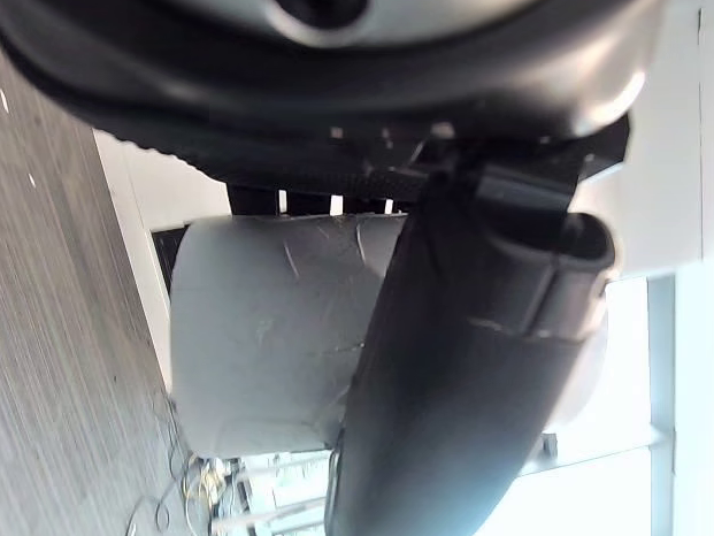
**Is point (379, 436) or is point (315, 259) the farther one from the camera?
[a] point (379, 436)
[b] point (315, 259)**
b

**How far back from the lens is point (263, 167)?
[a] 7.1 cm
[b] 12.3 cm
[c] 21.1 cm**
a

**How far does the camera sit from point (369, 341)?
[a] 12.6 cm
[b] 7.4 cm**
b

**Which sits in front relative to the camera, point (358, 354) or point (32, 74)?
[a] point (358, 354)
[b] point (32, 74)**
b

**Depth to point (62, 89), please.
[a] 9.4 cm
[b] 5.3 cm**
b

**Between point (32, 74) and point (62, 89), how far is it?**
0.4 cm

